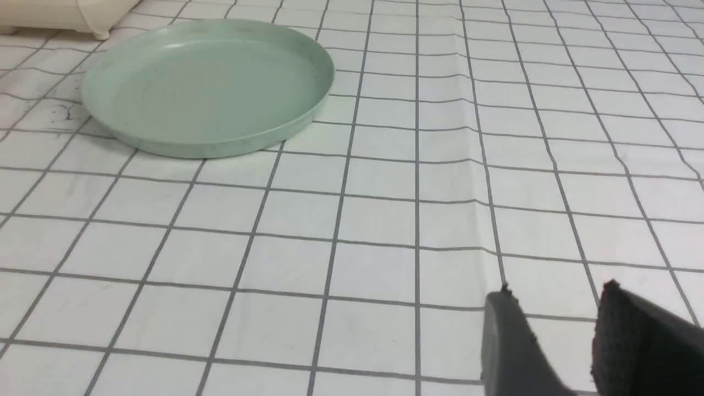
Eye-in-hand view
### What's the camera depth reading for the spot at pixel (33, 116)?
365 mm

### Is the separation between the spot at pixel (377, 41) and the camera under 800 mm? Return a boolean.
true

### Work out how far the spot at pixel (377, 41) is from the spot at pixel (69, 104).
252 mm

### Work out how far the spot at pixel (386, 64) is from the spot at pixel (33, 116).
271 mm

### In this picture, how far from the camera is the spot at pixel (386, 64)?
416 mm

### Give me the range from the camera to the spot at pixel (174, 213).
289 mm

